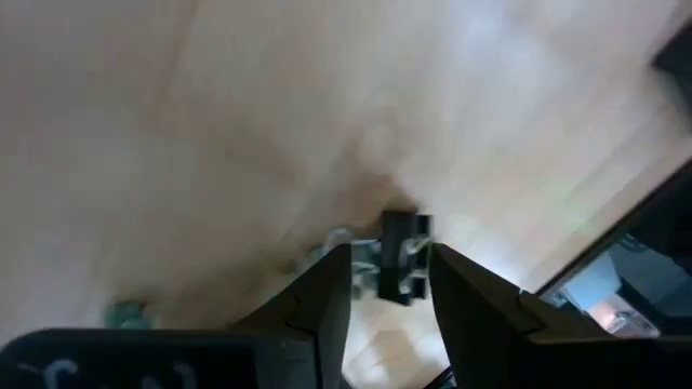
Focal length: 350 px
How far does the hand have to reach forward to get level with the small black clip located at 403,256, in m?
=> 0.013 meters along the approach axis.
